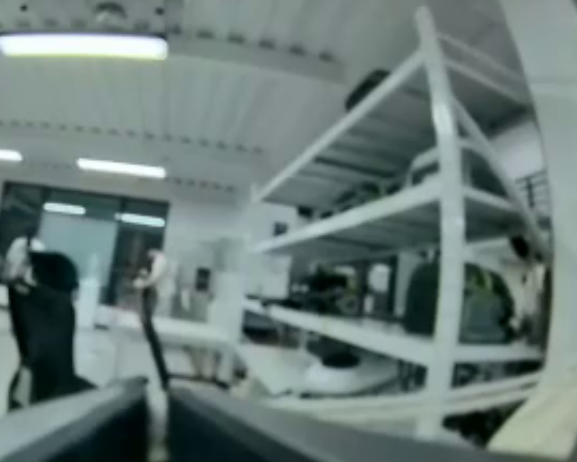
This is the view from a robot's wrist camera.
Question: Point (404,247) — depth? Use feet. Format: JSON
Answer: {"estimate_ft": 6.3}

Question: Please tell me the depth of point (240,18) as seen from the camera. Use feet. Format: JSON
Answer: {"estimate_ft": 6.7}

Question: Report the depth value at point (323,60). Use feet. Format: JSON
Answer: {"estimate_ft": 8.2}

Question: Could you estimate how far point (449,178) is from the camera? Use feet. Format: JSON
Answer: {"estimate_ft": 2.9}

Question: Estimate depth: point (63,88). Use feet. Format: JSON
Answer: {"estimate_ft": 8.7}

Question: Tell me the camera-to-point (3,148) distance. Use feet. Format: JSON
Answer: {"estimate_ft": 10.4}

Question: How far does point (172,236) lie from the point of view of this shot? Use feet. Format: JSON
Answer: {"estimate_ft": 15.4}

